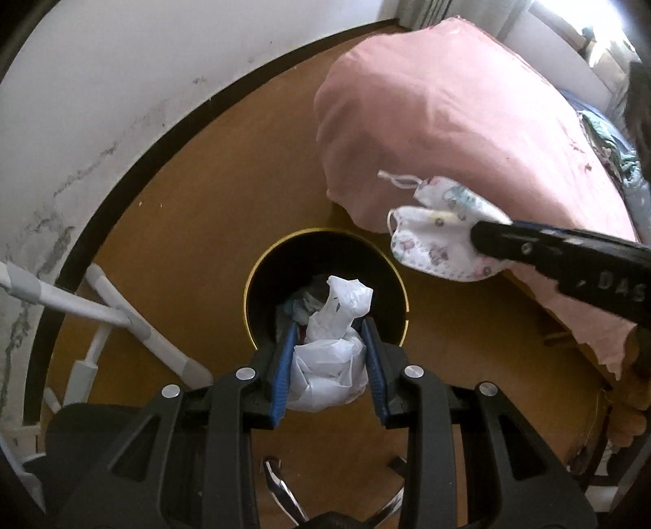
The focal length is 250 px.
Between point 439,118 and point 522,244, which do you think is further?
point 439,118

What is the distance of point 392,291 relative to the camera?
403mm

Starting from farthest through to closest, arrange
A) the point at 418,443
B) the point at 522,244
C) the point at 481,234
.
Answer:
the point at 481,234 > the point at 522,244 > the point at 418,443

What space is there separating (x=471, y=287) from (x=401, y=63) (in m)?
0.61

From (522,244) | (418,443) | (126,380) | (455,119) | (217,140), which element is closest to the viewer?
(418,443)

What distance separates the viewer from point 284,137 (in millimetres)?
744

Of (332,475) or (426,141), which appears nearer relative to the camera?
(426,141)

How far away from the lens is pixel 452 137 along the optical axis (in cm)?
28.1

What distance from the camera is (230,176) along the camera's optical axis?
0.67 m

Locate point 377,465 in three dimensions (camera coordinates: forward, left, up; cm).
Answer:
(47.3, -13.2, -50.7)

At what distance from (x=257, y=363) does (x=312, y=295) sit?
1.411 feet

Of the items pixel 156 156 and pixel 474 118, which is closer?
pixel 474 118

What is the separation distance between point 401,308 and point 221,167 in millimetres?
643

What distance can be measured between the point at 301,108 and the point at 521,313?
1071 mm

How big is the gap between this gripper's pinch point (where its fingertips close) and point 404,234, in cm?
7.3

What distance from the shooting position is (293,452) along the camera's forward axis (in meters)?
0.47

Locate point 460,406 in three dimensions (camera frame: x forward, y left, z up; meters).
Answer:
(0.061, -0.043, -0.045)

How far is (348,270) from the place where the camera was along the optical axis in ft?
1.57

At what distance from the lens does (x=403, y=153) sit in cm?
31.8

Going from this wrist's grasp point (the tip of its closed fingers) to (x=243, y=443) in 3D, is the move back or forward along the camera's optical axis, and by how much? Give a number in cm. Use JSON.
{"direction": "back", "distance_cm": 8.1}

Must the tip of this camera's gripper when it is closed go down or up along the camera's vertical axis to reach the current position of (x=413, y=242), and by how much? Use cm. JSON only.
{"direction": "up", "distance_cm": 4.8}

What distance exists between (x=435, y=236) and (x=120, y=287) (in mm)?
748

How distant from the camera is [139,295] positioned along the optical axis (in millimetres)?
529

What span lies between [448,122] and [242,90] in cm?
83.7

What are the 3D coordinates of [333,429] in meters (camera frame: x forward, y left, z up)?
(0.500, -0.018, -0.389)

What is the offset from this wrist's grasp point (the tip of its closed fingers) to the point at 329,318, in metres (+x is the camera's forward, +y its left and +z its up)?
(-0.004, -0.002, 0.007)

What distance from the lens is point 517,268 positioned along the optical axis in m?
0.40
